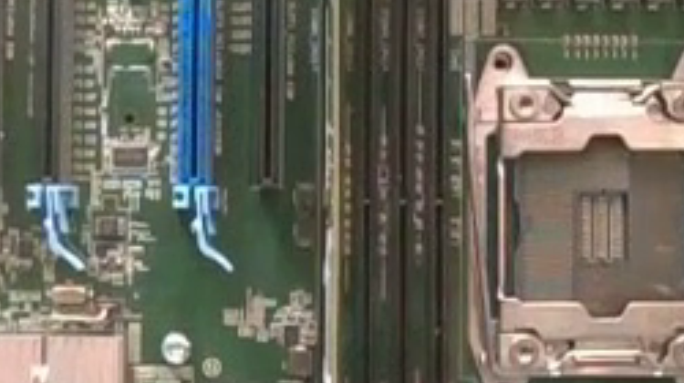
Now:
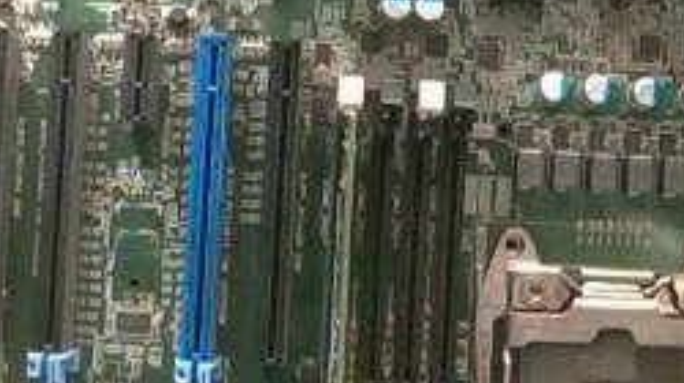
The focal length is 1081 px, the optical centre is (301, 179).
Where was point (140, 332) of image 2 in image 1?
[137, 166]
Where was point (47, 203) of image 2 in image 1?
[40, 44]
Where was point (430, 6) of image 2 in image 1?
out of view
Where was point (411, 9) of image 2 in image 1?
out of view
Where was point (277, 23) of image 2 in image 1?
out of view
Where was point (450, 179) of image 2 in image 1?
out of view
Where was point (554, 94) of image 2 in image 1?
out of view
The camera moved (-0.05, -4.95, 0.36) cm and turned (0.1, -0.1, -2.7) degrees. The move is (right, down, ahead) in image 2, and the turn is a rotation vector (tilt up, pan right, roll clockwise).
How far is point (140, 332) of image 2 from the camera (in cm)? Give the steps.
Match in image 1: (137, 166)
Lens distortion: small
Corrected for the turn = (137, 166) rotated by (-0.1, 0.1, 2.7) degrees = (140, 160)
Parallax in y = 160 − 332 = -172 px
Pixels from centre = 160 − 179 = -19 px
Depth = (focal length × move down − pixels from centre × move ahead) ÷ parallax = (1081 × (-4.95) − (-19) × 0.36) ÷ (-172) = (-5350.95 − (-6.84)) ÷ (-172) = -5344.11 ÷ (-172) = 31.1 cm
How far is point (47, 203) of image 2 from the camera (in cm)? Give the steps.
Match in image 1: (40, 44)
Lens distortion: small
Corrected for the turn = (40, 44) rotated by (-0.1, 0.1, 2.7) degrees = (49, 34)
Parallax in y = 34 − 203 = -169 px
Pixels from centre = 34 − 179 = -145 px
Depth = (focal length × move down − pixels from centre × move ahead) ÷ parallax = (1081 × (-4.95) − (-145) × 0.36) ÷ (-169) = (-5350.95 − (-52.2)) ÷ (-169) = -5298.75 ÷ (-169) = 31.4 cm
